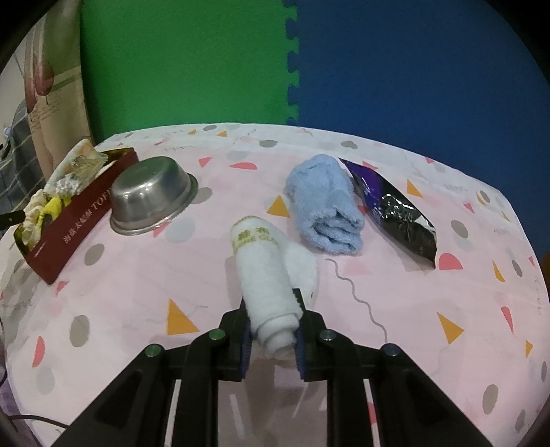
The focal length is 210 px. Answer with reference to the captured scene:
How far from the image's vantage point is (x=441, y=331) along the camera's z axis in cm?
11.7

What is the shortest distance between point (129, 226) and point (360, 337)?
0.246 meters

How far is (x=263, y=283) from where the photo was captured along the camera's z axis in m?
0.098

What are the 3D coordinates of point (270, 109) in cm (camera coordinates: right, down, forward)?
(-0.2, -26.9, 38.7)

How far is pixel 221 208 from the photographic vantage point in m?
0.219

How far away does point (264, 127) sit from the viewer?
15.08 inches

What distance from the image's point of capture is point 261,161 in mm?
286

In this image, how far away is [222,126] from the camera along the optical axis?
404 millimetres

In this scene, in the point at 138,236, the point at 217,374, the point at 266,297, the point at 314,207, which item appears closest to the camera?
the point at 217,374

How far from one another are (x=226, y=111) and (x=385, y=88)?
341 millimetres

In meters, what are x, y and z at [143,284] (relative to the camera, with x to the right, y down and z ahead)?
(-0.111, 0.040, 0.156)

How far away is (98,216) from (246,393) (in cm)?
27.6

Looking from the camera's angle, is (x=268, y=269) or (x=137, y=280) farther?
(x=137, y=280)

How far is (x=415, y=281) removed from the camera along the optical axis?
0.495 ft

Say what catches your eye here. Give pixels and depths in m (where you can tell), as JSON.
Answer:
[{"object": "tin", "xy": [82, 220]}, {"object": "white roll", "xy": [266, 279], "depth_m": 0.099}]

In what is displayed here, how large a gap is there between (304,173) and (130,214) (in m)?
0.192

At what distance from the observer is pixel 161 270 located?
166 mm

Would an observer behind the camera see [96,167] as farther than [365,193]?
Yes
